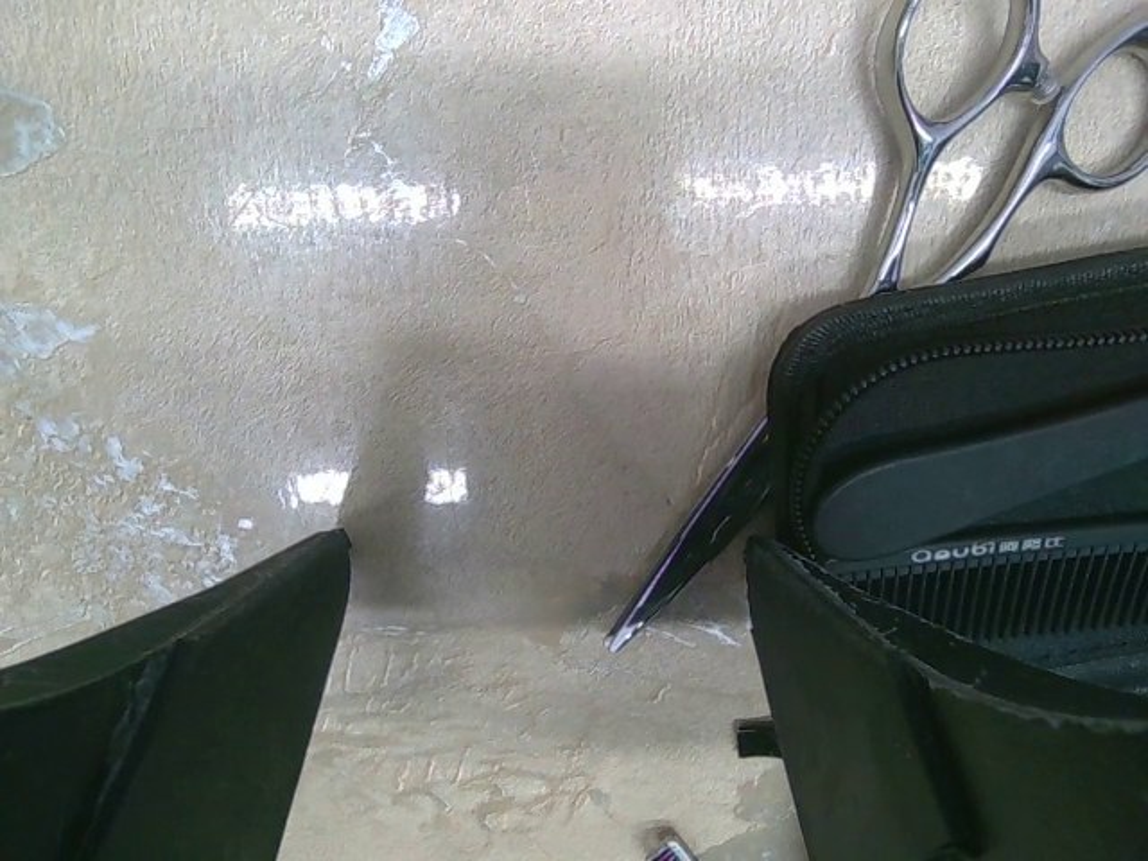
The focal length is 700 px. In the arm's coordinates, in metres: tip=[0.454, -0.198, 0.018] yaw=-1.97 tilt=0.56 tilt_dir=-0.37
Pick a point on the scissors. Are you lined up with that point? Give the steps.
Scissors: at (736, 497)
Spot straight below the gripper: (547, 544)
Offset right in the image ≈ 0.040 m
Offset up in the image ≈ 0.011 m
Image right, in the arm's axes = (cos(yaw), sin(yaw)) = (cos(-1.97), sin(-1.97)) = (-0.389, -0.921)
Image up, in the arm's axes = (-sin(yaw), cos(yaw)) = (0.921, -0.389)
Move = offset right × image right + offset up × image up = 0.040 × (-0.389, -0.921) + 0.011 × (0.921, -0.389) = (-0.005, -0.041) m
Goal = tip + move = (0.454, -0.198) + (-0.005, -0.041) = (0.449, -0.239) m
Length of the move = √((-0.005)² + (-0.041)²) = 0.041 m
Lined up (within 0.02 m)? 0.041 ≥ 0.02, so no
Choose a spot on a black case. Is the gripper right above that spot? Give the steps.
Black case: at (958, 431)
Spot straight below the gripper: (547, 544)
Offset right in the image ≈ 0.075 m
Offset up in the image ≈ 0.031 m
Image right, in the arm's axes = (cos(yaw), sin(yaw)) = (cos(-1.97), sin(-1.97)) = (-0.389, -0.921)
Image up, in the arm's axes = (-sin(yaw), cos(yaw)) = (0.921, -0.389)
Move = offset right × image right + offset up × image up = 0.075 × (-0.389, -0.921) + 0.031 × (0.921, -0.389) = (-0.001, -0.081) m
Goal = tip + move = (0.454, -0.198) + (-0.001, -0.081) = (0.453, -0.279) m
Length of the move = √((-0.001)² + (-0.081)²) = 0.081 m
Lined up (within 0.02 m)? 0.081 ≥ 0.02, so no
